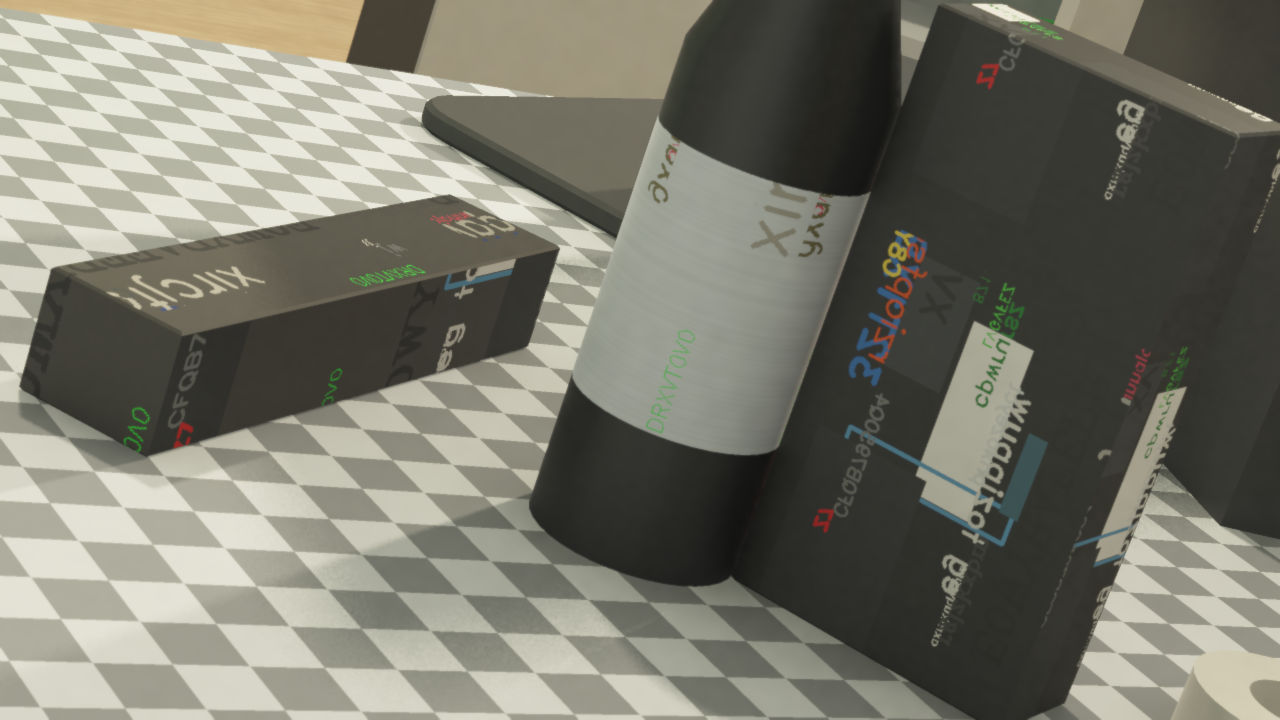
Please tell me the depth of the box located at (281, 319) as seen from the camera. The box located at (281, 319) has a depth from the camera of 79 centimetres.
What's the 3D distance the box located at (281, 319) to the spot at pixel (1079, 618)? The box located at (281, 319) and the spot at pixel (1079, 618) sit about 23 centimetres from each other.
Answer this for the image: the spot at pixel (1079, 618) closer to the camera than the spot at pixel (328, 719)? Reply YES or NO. NO
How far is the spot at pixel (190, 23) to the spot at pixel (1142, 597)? Going straight from the spot at pixel (190, 23) to the spot at pixel (1142, 597) covers 395 centimetres.
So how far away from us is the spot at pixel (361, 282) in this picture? The camera is separated from the spot at pixel (361, 282) by 83 centimetres.
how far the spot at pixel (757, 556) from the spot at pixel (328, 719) As the crow flies, the spot at pixel (757, 556) to the spot at pixel (328, 719) is 18 centimetres.
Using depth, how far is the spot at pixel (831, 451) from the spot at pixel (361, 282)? As the crow flies, the spot at pixel (831, 451) to the spot at pixel (361, 282) is 14 centimetres.
